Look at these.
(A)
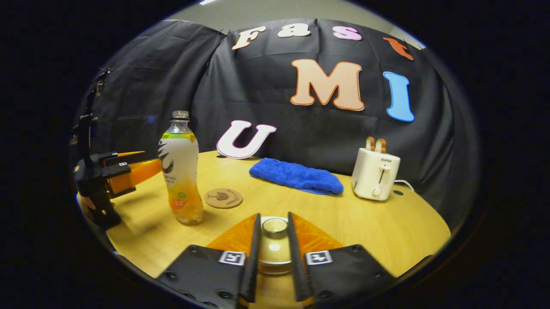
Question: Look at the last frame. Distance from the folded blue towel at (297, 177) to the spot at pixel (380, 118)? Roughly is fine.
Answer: Around 511 mm

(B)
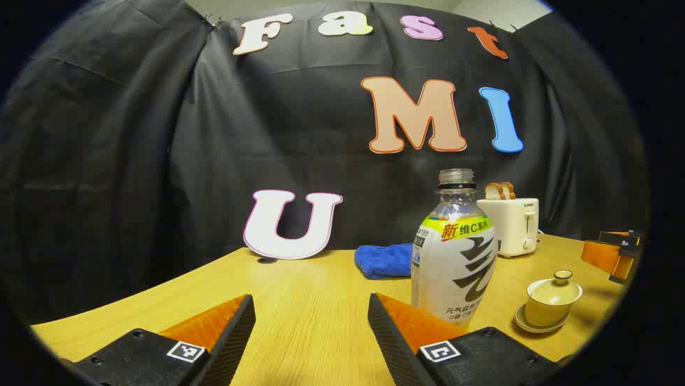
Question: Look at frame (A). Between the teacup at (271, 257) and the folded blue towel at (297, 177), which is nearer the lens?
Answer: The teacup

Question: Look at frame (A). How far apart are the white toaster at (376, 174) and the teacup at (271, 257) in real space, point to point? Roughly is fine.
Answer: Around 379 mm

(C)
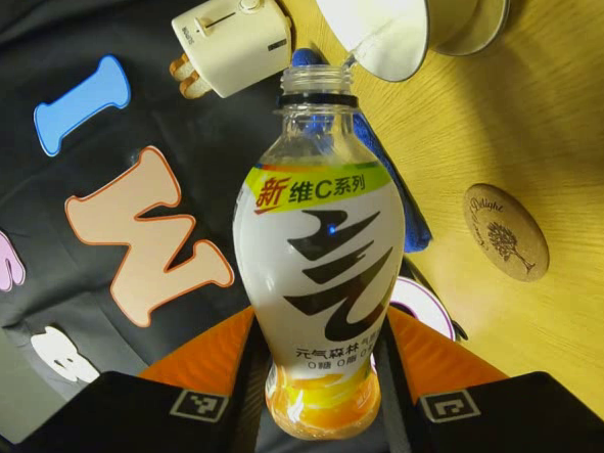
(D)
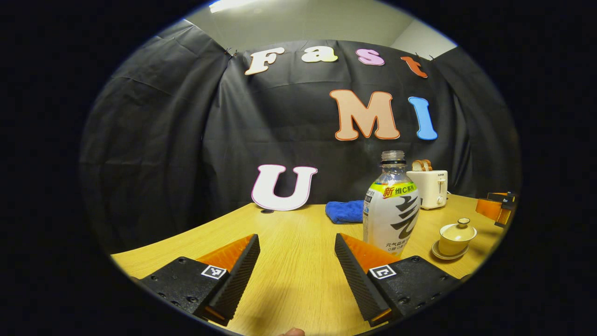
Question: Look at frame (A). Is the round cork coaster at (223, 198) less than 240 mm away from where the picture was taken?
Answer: No

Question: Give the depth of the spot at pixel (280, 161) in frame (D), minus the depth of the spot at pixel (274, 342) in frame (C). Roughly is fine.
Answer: 705 mm

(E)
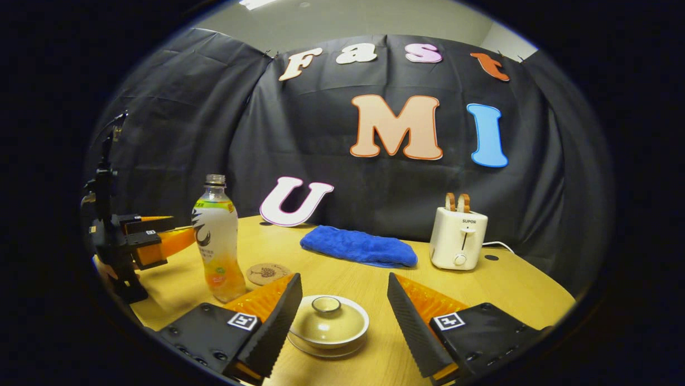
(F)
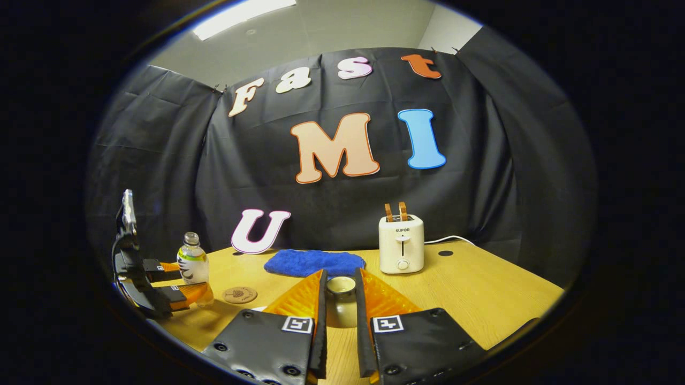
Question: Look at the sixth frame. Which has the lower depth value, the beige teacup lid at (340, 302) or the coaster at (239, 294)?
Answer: The beige teacup lid

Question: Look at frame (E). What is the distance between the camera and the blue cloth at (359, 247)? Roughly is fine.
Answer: Around 467 mm

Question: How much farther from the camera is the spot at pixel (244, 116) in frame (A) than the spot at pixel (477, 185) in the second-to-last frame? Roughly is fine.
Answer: 294 mm

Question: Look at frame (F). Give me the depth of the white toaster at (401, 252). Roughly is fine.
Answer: Around 398 mm

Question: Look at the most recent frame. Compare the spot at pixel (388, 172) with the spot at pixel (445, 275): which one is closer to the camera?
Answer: The spot at pixel (445, 275)

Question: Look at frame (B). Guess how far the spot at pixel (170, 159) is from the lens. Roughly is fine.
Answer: Around 660 mm

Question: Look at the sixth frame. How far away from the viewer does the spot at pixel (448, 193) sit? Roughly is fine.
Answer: Around 588 mm

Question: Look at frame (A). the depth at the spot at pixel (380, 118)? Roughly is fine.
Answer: Around 487 mm

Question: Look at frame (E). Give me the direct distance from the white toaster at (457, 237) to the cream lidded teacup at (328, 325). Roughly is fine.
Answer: Around 357 mm

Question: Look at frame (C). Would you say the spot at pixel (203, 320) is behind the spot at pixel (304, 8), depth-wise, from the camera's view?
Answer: Yes

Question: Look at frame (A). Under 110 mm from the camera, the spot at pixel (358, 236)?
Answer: No

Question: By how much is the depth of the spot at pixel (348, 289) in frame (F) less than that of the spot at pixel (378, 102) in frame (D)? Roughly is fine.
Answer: 567 mm

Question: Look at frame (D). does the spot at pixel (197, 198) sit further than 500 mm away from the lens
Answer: Yes

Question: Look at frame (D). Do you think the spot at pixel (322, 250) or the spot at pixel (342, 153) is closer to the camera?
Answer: The spot at pixel (322, 250)

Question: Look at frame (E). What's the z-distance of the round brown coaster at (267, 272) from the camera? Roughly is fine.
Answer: Around 313 mm

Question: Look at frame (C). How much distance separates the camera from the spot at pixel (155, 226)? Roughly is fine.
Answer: Around 726 mm

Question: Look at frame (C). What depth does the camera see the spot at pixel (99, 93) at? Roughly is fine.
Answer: Around 648 mm

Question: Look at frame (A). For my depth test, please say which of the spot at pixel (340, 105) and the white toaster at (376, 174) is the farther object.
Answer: The spot at pixel (340, 105)

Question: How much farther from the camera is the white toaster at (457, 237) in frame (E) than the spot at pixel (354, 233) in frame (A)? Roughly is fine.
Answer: 141 mm

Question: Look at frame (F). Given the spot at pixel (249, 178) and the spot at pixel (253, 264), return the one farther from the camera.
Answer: The spot at pixel (249, 178)

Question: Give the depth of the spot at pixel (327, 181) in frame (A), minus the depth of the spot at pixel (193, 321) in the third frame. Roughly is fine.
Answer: -367 mm

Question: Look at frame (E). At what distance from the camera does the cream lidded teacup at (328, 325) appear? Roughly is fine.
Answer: Around 124 mm

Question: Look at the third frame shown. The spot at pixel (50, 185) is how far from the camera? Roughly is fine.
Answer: Around 695 mm

